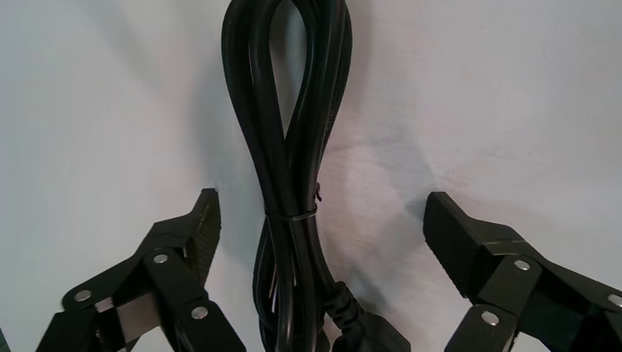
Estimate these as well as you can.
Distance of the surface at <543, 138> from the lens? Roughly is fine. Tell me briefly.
About 13 centimeters from the camera.
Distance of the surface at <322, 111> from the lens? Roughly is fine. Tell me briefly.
About 13 centimeters from the camera.
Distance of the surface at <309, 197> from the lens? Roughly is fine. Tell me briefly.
About 15 centimeters from the camera.
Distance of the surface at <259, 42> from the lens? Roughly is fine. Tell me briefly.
About 13 centimeters from the camera.
